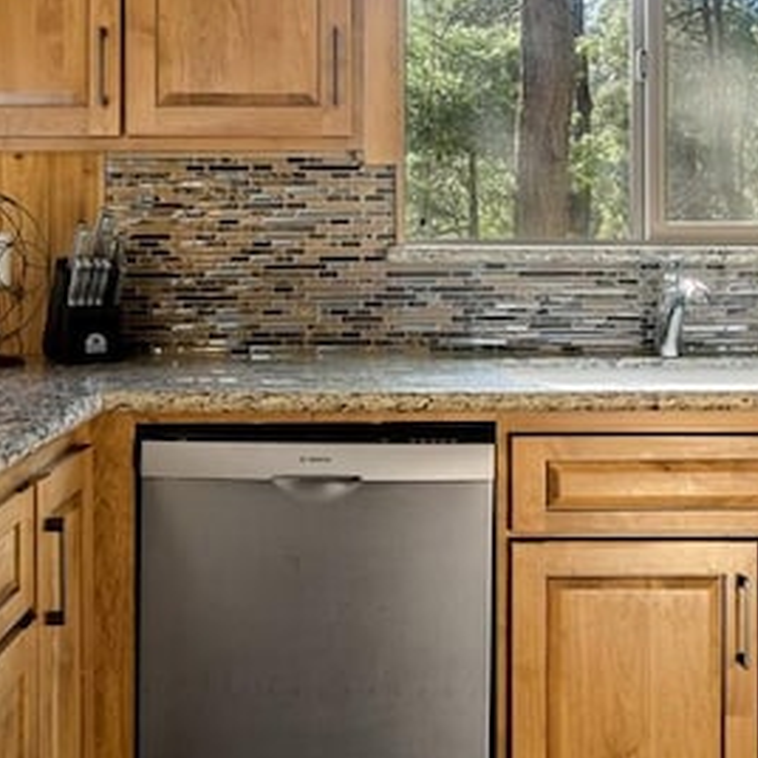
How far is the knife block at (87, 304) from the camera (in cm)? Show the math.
Endpoints: (83, 256), (83, 363)
True size ≈ 21.3 cm
Apparent size = 363 − 256 = 107 px
Focal length ≈ 1110 px
Distance = focal length × true size / apparent size = 1110 × 21.3 / 107 = 221.0 cm
